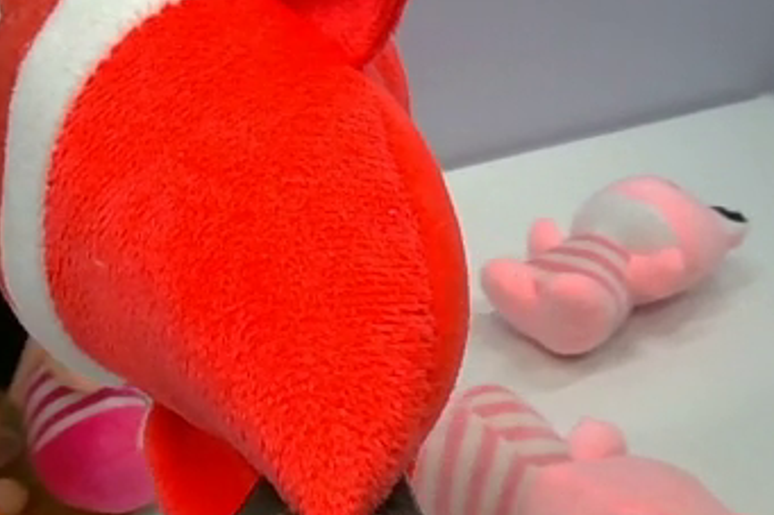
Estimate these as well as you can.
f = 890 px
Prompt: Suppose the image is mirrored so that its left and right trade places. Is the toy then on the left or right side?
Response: Left

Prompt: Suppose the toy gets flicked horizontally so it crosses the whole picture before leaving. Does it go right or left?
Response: Left

